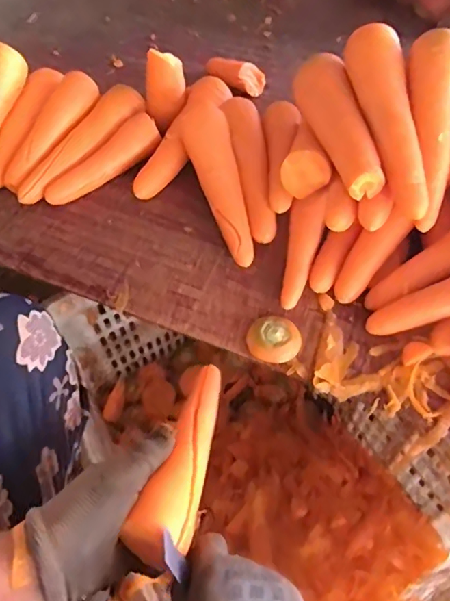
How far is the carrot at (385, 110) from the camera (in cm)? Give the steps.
Opposite edges: (365, 24), (416, 222)
Physical size: about 20.6 cm
Size in the image = sqrt((416 - 365)^2 + (222 - 24)^2) = 204 px
Focal length: about 480 px
Distance from the camera = focal length * physical size / size in the image = 480 * 20.6 / 204 = 48.5 cm
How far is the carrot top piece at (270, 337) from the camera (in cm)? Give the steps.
Opposite edges: (245, 340), (302, 340)
Physical size: about 5.9 cm
Size in the image = 302 - 245 = 57 px
Distance from the camera = focal length * physical size / size in the image = 480 * 5.9 / 57 = 49.7 cm
